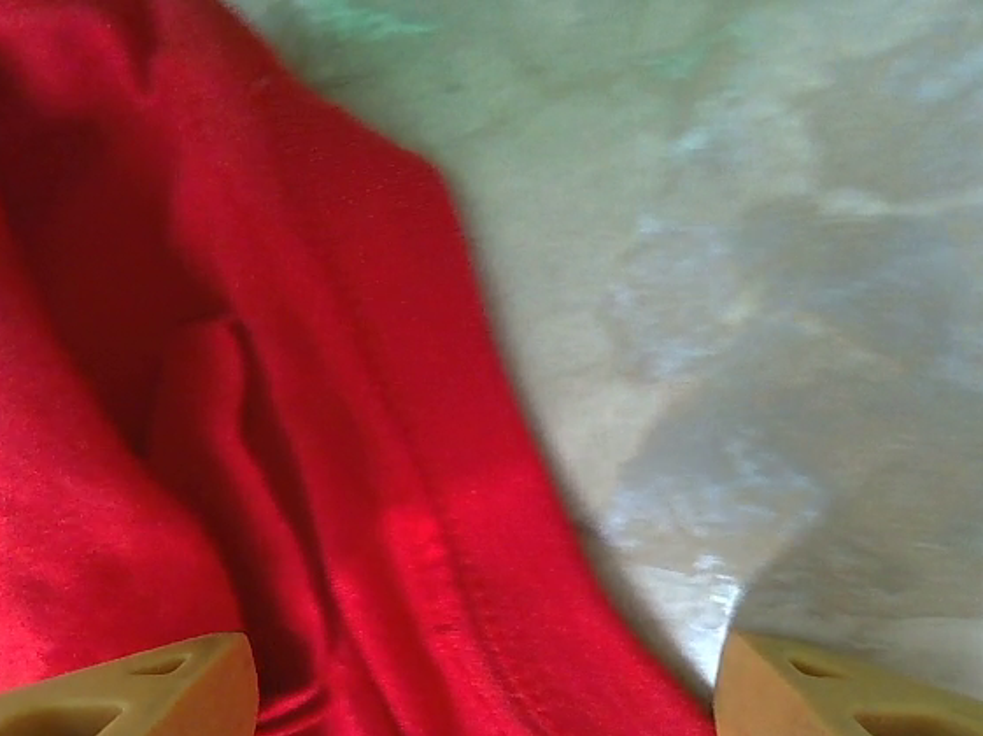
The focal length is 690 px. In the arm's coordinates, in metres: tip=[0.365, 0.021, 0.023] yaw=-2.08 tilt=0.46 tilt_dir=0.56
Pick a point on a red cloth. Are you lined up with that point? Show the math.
Red cloth: at (223, 407)
Spot straight below the gripper: (518, 621)
Gap right in the picture ≈ -0.048 m
Gap up in the picture ≈ 0.030 m
Picture right, in the arm's axes = (cos(yaw), sin(yaw)) = (cos(-2.08), sin(-2.08)) = (-0.487, -0.873)
Picture up, in the arm's axes = (-sin(yaw), cos(yaw)) = (0.873, -0.487)
Move = gap right · picture right + gap up · picture up = -0.048 · (-0.487, -0.873) + 0.030 · (0.873, -0.487) = (0.050, 0.027) m
Target = tip + move = (0.365, 0.021) + (0.050, 0.027) = (0.415, 0.048) m
Length of the move = √(0.050² + 0.027²) = 0.057 m
Lined up (within 0.02 m)? 0.057 ≥ 0.02, so no
